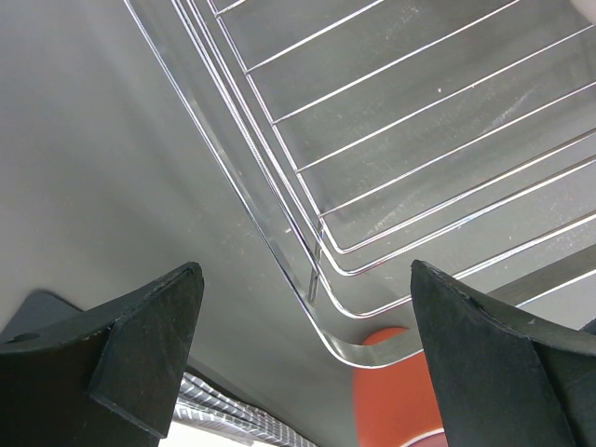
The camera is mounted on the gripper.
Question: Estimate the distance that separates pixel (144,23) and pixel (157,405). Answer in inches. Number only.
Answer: 7.7

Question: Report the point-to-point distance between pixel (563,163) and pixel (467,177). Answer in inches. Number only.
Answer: 2.7

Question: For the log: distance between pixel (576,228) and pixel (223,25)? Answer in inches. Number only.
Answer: 10.8

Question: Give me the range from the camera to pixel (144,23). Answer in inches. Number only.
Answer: 7.9

